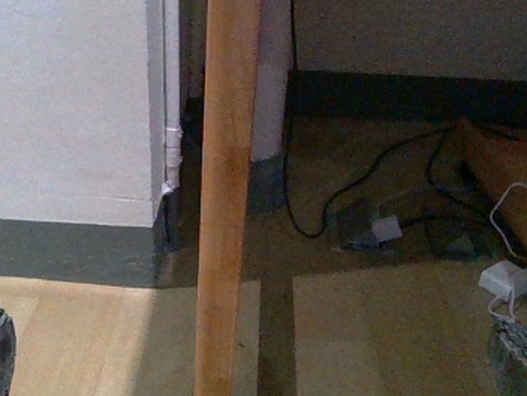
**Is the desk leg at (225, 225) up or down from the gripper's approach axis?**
Down.

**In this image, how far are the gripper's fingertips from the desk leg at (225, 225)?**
Around 15.7 inches.

